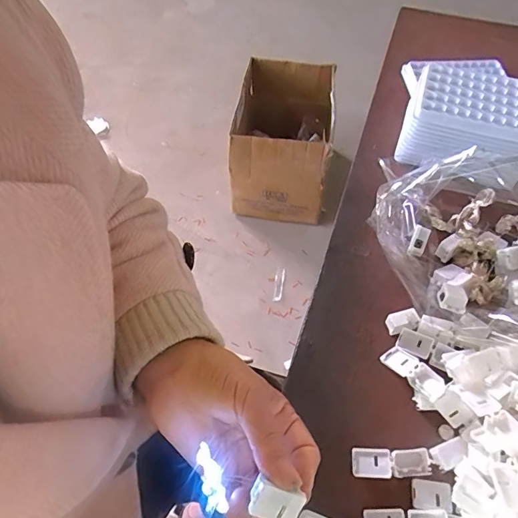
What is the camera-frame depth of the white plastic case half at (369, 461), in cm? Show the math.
Edge pixels: (351, 463), (391, 463)
True size parallel to the image plane ≈ 3.0 cm
Size in the image = 391 - 351 = 40 px
Focal length ≈ 430 px
Distance from the camera = focal length * true size / size in the image = 430 * 3.0 / 40 = 32.2 cm
